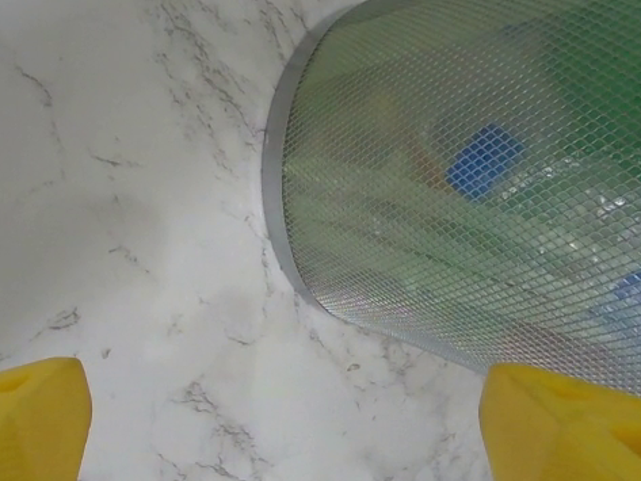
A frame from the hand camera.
[request] Determine whether the gripper is lined up with the bin at column 431, row 171 to a tolerance of 0.05 metres.
[reply] No
[request] What forward distance along the tool axis separates the fingertips from the bin at column 431, row 171 in m? No need to be exact. Leave out the unit.
[reply] 0.13
